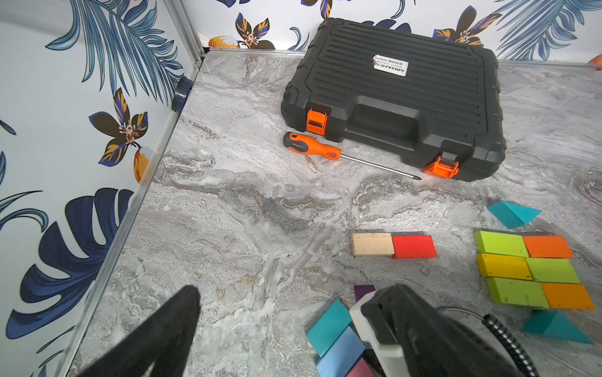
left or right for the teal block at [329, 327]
right
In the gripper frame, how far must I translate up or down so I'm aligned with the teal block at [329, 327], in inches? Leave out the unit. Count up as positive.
-7.8
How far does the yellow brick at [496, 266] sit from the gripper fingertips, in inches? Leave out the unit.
14.1
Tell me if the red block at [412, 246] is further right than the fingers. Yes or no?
yes
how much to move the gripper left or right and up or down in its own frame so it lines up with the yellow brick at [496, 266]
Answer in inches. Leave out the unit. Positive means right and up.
11.3, -6.0
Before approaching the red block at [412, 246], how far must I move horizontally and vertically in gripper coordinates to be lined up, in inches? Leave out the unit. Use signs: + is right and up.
6.8, -5.5
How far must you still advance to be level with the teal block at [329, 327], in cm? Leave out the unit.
10.0
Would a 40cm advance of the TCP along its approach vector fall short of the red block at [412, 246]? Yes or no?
no
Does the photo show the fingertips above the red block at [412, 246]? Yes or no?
no
